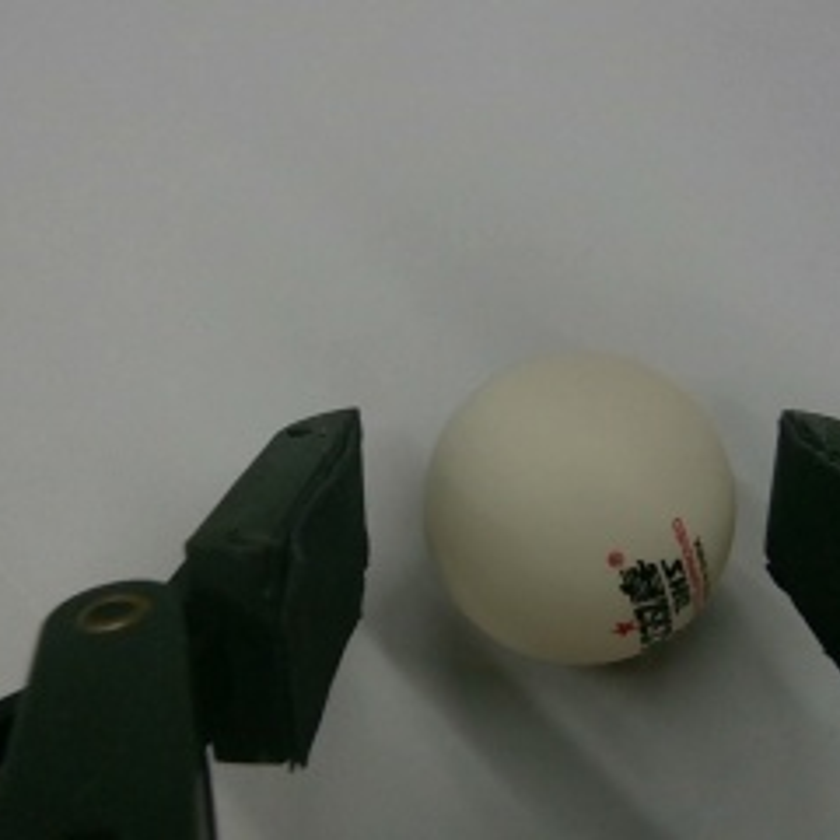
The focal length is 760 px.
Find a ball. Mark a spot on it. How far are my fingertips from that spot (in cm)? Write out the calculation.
Where the fingertips would meet: at (566, 463), depth ≈ 11.2 cm
Ball: at (579, 509), depth ≈ 8.1 cm
Ahead = object depth - fingertip depth = 8.1 - 11.2 = -3.1 cm
Right of the fingertips ≈ -0.1 cm
Down from the fingertips ≈ 0.3 cm
Total distance = √(ahead² + right² + down²) = √((-3.1)² + (-0.1)² + 0.3²) = 3.1 cm
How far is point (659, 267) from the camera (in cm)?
13.7
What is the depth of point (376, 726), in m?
0.10
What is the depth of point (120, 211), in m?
0.14
